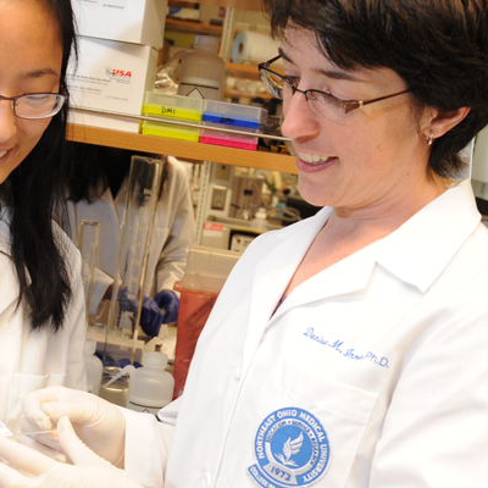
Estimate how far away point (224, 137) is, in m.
1.58
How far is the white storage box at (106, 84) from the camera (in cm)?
158.5
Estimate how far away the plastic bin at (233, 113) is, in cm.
158.4
